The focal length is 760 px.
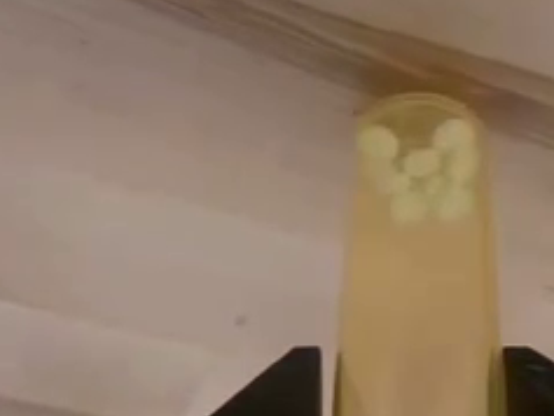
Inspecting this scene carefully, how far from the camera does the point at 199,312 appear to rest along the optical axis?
17.3 cm

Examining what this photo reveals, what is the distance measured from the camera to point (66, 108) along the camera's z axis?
13.4cm

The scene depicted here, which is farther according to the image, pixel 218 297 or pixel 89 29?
pixel 218 297

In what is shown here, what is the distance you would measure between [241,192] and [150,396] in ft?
0.267

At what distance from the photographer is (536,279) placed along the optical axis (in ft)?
0.513

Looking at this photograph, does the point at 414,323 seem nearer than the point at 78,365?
Yes

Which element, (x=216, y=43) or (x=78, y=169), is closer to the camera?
(x=216, y=43)

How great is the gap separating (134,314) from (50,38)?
0.073 m

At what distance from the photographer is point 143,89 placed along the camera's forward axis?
129 millimetres

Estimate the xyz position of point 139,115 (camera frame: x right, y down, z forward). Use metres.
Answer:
(-0.023, -0.016, 0.133)

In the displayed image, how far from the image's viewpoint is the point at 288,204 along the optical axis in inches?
5.74

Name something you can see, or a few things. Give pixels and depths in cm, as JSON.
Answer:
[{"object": "small orange vial", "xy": [414, 300], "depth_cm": 9.7}]

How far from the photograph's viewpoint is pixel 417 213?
0.351 feet

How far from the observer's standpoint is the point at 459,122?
0.117 m

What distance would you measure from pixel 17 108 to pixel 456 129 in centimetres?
7.4

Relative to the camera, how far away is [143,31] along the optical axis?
121mm

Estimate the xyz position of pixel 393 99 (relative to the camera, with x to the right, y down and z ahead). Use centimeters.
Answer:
(2.0, -1.8, 12.6)

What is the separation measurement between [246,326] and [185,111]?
0.204 ft
